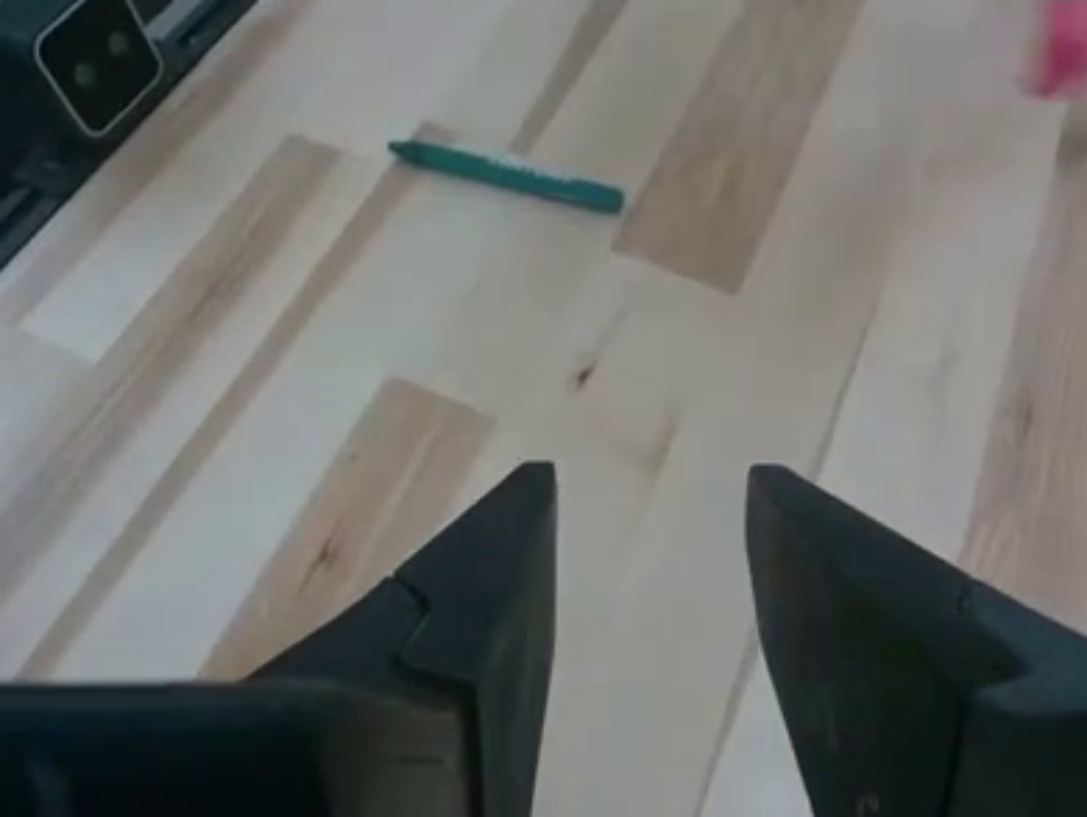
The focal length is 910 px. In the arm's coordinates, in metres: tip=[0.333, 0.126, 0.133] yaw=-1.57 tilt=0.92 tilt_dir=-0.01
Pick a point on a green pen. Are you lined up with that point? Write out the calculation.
Green pen: at (450, 160)
Going straight down, the gripper lands at: (595, 721)
Offset right in the image ≈ -0.051 m
Offset up in the image ≈ 0.189 m
Image right, in the arm's axes = (cos(yaw), sin(yaw)) = (cos(-1.57), sin(-1.57)) = (0.001, -1.000)
Image up, in the arm's axes = (-sin(yaw), cos(yaw)) = (1.000, 0.001)
Move = offset right × image right + offset up × image up = -0.051 × (0.001, -1.000) + 0.189 × (1.000, 0.001) = (0.189, 0.051) m
Target = tip + move = (0.333, 0.126) + (0.189, 0.051) = (0.522, 0.177) m
Distance to move = √(0.189² + 0.051²) = 0.196 m
Lined up (within 0.02 m)? 0.196 ≥ 0.02, so no
